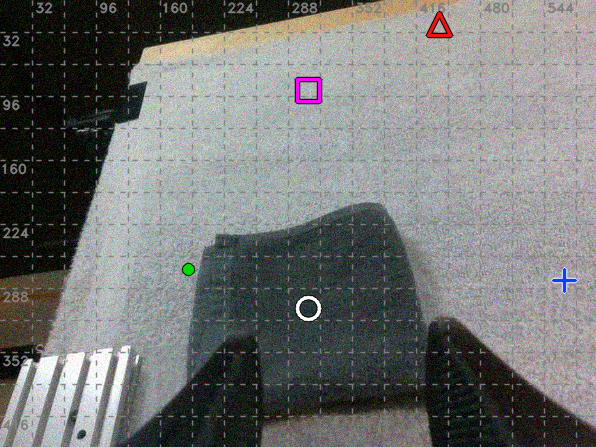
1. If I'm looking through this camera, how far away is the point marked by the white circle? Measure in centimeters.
33.4 centimetres.
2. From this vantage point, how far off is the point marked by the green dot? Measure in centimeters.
39.7 centimetres.
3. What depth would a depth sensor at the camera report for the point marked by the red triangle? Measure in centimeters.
54.6 centimetres.
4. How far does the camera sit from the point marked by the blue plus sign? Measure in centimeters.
34.6 centimetres.
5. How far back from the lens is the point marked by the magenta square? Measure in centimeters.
51.2 centimetres.
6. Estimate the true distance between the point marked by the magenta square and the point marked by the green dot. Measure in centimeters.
21.0 centimetres.
